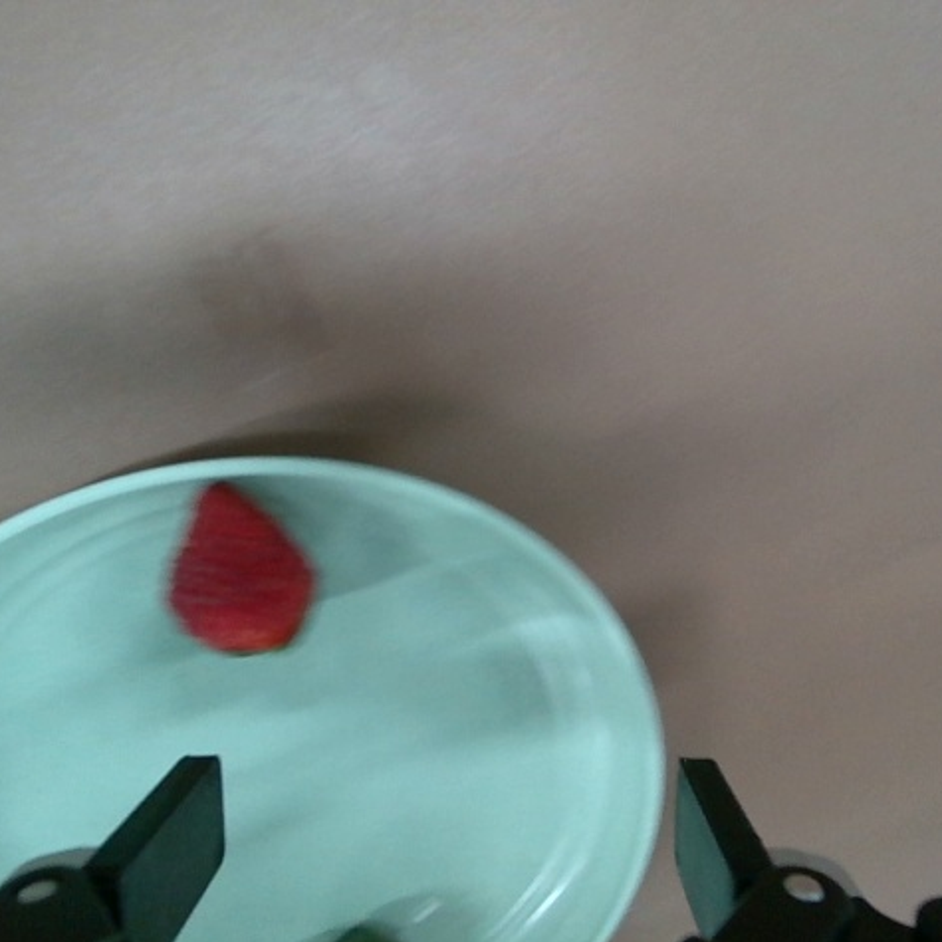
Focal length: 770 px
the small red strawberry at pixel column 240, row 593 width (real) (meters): 0.028
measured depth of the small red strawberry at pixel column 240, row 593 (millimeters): 157
